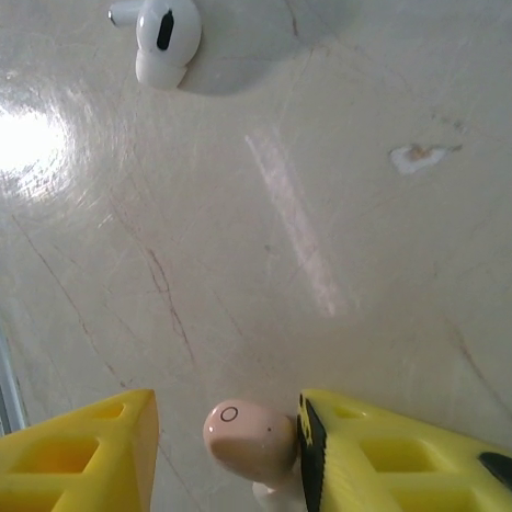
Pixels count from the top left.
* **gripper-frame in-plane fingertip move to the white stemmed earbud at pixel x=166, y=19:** Left 14 millimeters and up 77 millimeters
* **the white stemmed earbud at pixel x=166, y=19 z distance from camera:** 96 millimeters
